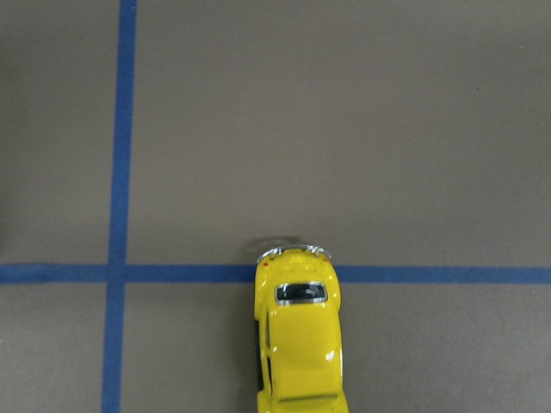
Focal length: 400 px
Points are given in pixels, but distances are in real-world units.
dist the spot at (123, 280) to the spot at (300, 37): 18.1 cm
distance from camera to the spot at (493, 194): 24.7 cm
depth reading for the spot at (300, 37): 24.8 cm
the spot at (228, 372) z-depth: 22.6 cm
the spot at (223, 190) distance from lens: 23.6 cm
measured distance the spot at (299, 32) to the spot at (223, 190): 11.0 cm
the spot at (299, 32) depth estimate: 24.8 cm
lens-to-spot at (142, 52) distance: 24.0 cm
